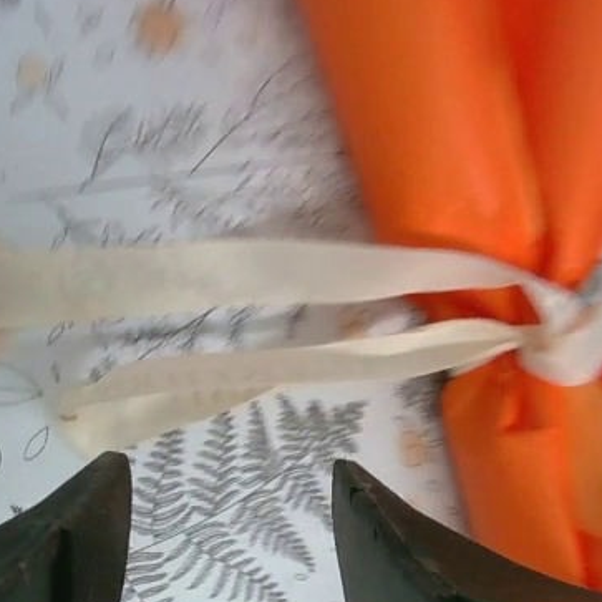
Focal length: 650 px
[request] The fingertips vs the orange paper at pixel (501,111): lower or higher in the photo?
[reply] Lower
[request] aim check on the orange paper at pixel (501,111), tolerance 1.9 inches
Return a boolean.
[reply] False
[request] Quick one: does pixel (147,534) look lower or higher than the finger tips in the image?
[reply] Lower
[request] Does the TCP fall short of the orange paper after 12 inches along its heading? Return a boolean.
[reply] False
